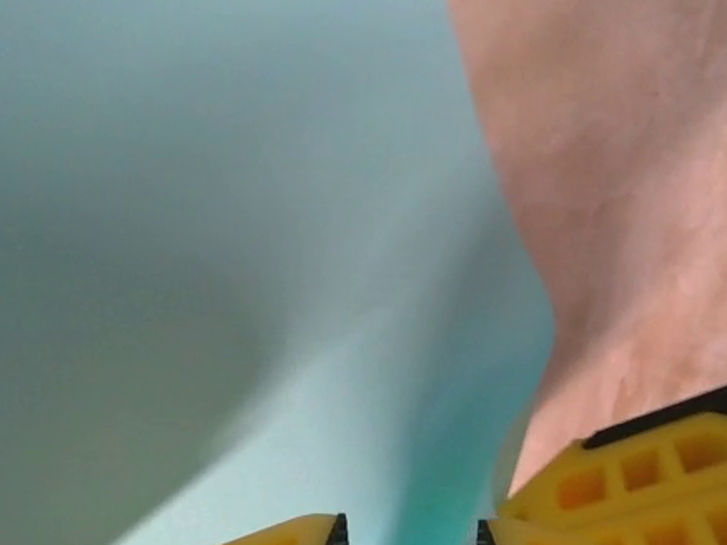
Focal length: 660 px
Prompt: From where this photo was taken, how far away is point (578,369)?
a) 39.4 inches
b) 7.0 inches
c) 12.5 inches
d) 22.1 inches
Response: b

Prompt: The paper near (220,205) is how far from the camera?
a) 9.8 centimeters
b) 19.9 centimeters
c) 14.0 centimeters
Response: a

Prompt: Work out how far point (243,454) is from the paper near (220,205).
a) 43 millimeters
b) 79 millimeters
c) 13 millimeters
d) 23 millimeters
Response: a

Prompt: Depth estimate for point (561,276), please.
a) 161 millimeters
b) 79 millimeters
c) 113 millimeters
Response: a

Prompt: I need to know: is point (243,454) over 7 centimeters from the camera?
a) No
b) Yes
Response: b

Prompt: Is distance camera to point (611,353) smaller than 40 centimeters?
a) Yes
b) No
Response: a

